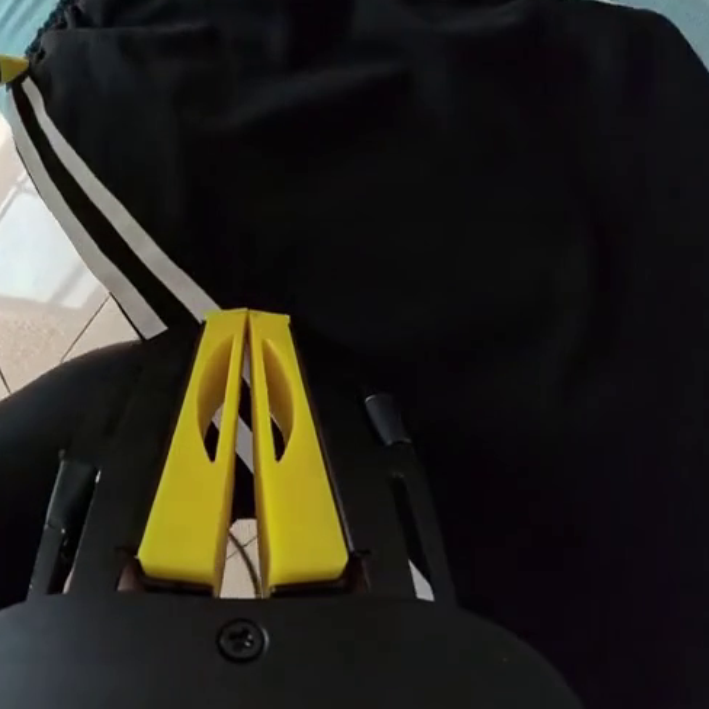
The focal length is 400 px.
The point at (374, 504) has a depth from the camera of 7.4 centimeters.
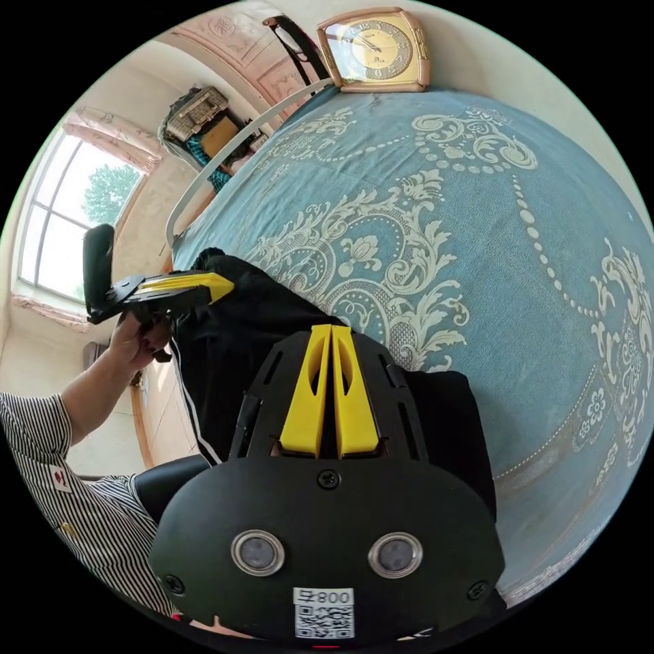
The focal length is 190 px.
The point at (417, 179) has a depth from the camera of 19.4 centimeters.
